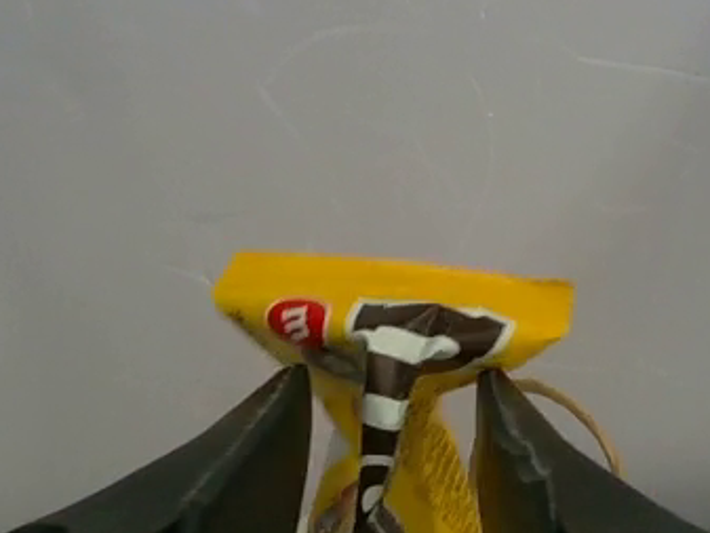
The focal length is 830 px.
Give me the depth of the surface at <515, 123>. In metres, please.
0.414
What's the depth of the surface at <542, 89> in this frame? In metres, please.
0.407
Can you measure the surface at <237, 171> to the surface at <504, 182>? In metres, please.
0.137
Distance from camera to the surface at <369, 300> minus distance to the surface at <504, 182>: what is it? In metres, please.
-0.293
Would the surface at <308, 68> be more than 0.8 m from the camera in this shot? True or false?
False
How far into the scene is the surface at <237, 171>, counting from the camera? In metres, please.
0.407
